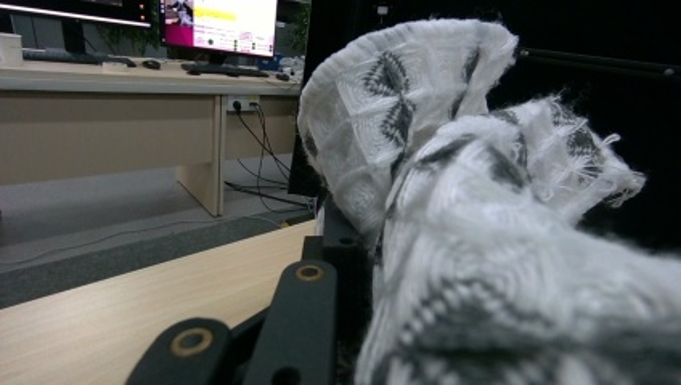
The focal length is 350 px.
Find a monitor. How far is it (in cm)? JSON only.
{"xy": [220, 28], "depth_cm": 181.7}
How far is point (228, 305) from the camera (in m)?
0.48
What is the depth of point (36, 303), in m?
0.43
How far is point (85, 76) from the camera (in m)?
1.24
